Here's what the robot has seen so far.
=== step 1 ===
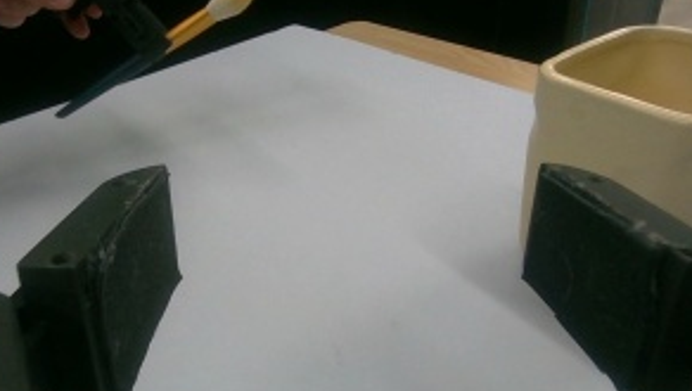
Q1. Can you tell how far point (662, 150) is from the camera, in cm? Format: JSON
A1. {"value_cm": 19.5}

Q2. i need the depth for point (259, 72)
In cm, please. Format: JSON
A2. {"value_cm": 57.7}

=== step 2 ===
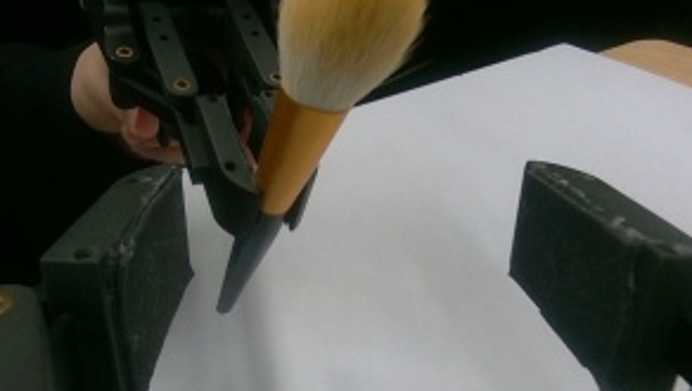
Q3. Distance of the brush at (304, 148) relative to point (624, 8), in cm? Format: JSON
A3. {"value_cm": 140.6}

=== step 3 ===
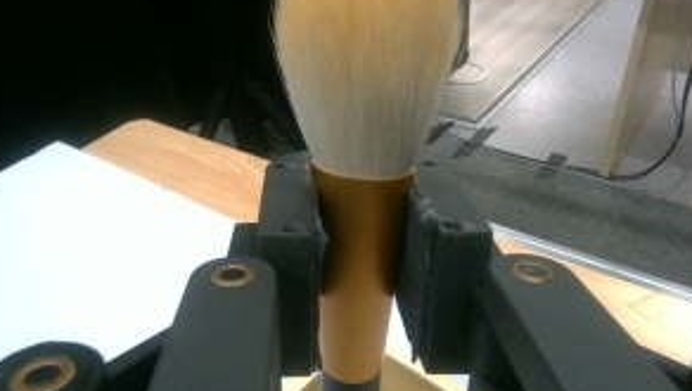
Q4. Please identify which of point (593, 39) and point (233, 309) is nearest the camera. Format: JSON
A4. {"value": "point (233, 309)"}

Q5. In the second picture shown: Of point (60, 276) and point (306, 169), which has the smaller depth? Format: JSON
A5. {"value": "point (60, 276)"}

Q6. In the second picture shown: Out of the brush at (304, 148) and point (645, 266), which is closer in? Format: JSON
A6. {"value": "point (645, 266)"}

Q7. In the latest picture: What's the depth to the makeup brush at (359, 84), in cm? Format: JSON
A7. {"value_cm": 8.0}

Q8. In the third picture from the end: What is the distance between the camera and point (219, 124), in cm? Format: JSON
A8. {"value_cm": 47.8}

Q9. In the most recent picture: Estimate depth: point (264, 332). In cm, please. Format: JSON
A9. {"value_cm": 6.2}

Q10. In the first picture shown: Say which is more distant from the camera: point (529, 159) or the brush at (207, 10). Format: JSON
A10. {"value": "brush at (207, 10)"}

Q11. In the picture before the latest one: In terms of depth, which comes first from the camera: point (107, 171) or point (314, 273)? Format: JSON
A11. {"value": "point (107, 171)"}

